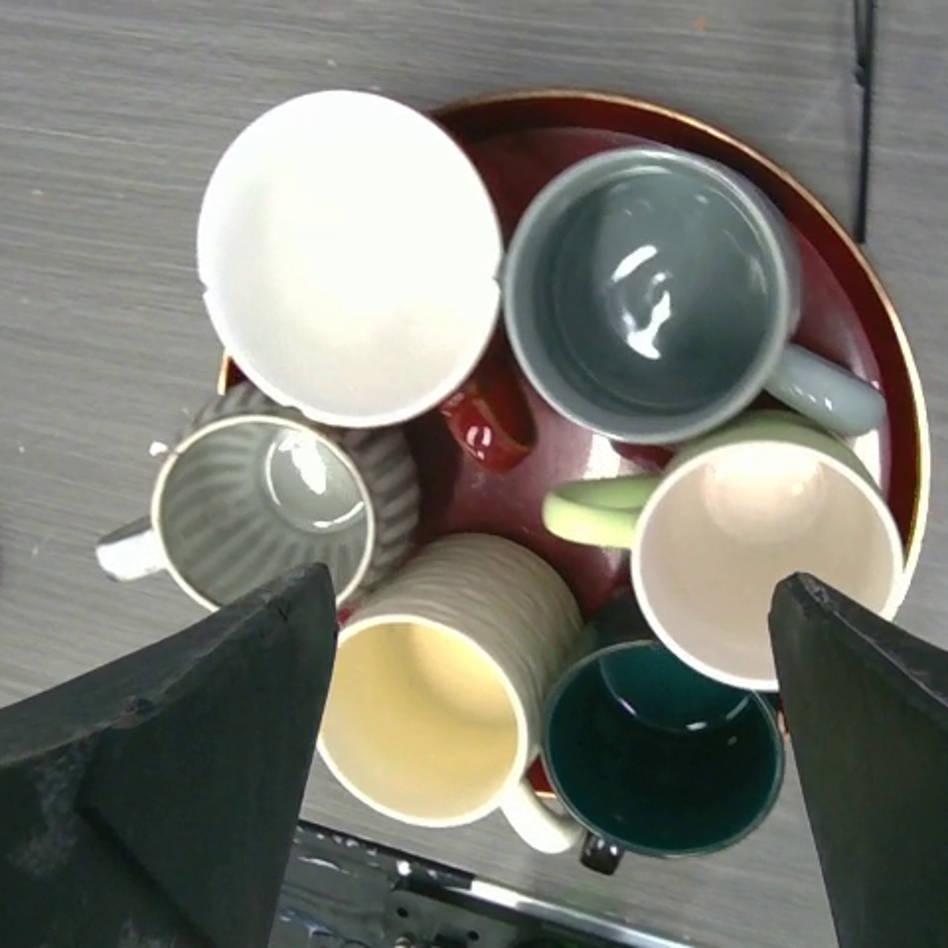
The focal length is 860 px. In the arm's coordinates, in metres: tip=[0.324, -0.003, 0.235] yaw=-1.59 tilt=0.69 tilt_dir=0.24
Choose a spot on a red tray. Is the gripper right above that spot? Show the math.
Red tray: at (883, 326)
Going straight down, the gripper lands at: (666, 418)
Gap right in the image ≈ 0.082 m
Gap up in the image ≈ 0.040 m
Image right, in the arm's axes = (cos(yaw), sin(yaw)) = (cos(-1.59), sin(-1.59)) = (-0.019, -1.000)
Image up, in the arm's axes = (-sin(yaw), cos(yaw)) = (1.000, -0.019)
Move = gap right × image right + gap up × image up = 0.082 × (-0.019, -1.000) + 0.040 × (1.000, -0.019) = (0.038, -0.083) m
Goal = tip + move = (0.324, -0.003) + (0.038, -0.083) = (0.362, -0.086) m
Distance to move = √(0.038² + (-0.083)²) = 0.091 m
Lined up (within 0.02 m)? 0.091 ≥ 0.02, so no
